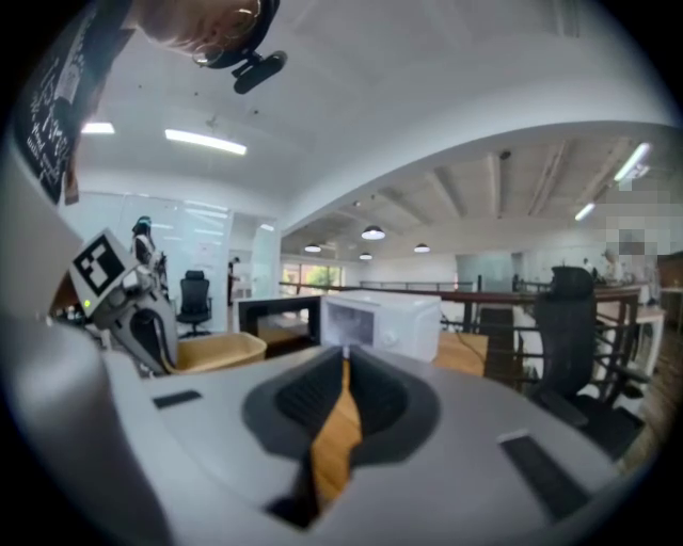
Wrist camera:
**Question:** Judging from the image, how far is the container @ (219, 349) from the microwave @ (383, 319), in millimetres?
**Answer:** 391 millimetres.

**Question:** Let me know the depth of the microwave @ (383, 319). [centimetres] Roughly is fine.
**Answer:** 42 centimetres.

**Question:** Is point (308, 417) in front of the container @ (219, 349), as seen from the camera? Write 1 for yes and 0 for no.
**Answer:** 1

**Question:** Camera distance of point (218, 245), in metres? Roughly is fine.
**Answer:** 2.59 metres.

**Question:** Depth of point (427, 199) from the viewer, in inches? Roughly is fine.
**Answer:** 161 inches.

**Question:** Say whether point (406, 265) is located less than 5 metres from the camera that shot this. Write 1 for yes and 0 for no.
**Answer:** 0

